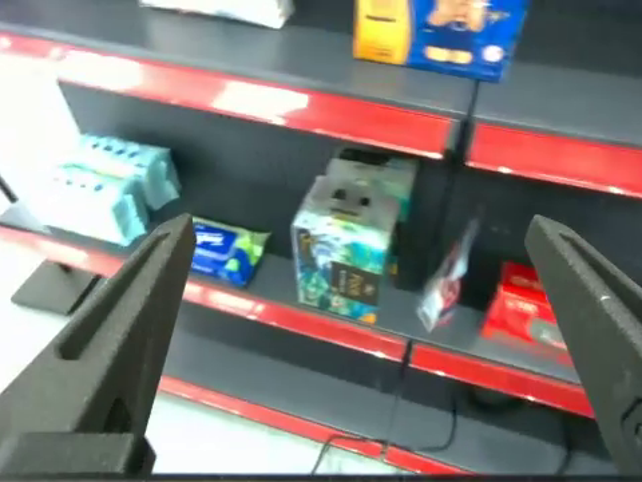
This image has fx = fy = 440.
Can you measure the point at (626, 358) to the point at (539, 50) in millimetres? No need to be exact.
537 mm
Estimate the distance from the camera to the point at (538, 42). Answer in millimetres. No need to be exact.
528 mm
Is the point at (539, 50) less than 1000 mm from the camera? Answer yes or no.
yes
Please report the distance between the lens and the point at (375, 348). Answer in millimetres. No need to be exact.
714 mm
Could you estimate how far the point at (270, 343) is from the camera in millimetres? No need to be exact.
1079 mm
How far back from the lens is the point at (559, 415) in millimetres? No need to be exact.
945 mm
